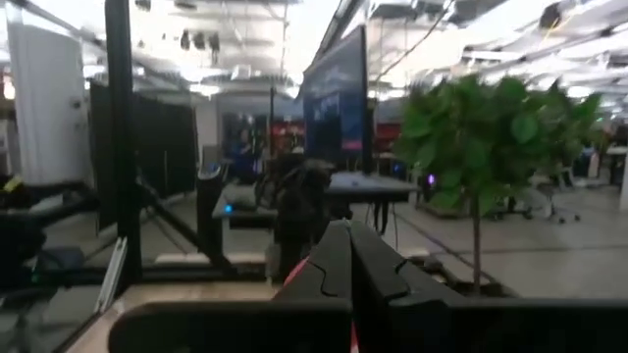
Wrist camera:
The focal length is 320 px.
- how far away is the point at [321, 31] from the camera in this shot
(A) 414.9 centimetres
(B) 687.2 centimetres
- (A) 414.9 centimetres
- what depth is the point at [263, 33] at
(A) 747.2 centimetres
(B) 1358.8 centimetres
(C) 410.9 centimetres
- (C) 410.9 centimetres
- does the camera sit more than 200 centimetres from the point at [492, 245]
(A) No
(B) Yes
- (B) Yes
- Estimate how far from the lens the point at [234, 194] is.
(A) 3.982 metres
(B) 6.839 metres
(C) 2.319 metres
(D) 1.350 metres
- (D) 1.350 metres
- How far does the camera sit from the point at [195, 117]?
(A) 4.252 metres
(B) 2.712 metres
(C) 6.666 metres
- (A) 4.252 metres
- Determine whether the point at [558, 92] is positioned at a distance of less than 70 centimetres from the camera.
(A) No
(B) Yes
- (B) Yes
